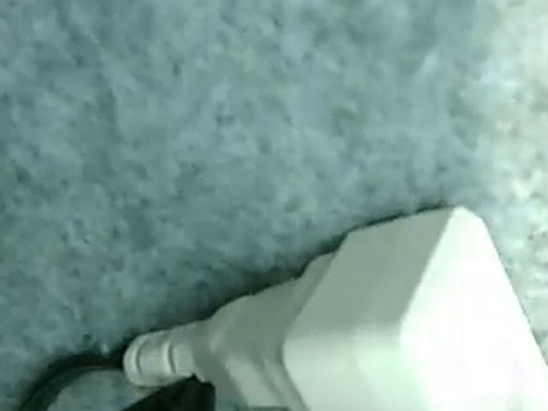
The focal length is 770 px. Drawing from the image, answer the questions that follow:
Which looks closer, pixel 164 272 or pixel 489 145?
pixel 489 145

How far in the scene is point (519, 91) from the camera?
92 mm

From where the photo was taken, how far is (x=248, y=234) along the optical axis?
109 millimetres

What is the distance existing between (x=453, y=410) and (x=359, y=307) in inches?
0.65

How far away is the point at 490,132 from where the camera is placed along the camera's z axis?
0.095 m

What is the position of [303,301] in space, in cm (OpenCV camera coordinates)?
(0.4, 1.3, 10.6)

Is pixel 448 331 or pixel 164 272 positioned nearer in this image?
pixel 448 331

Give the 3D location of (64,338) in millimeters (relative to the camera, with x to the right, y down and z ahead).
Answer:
(-36, 23, 130)

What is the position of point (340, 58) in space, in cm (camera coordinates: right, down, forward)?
(0.8, -1.8, 9.3)

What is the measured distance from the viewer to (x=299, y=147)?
0.329 feet

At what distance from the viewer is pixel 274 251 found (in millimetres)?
111

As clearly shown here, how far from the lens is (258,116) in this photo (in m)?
0.099

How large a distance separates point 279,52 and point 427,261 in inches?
1.24

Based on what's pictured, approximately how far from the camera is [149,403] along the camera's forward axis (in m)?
0.109

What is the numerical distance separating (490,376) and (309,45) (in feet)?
0.158

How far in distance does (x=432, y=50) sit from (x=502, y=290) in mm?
35

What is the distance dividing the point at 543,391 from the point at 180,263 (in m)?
0.056

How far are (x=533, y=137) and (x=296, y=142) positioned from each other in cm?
2.9

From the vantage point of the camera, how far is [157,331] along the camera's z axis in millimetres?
126

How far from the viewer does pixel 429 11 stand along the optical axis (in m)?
0.088
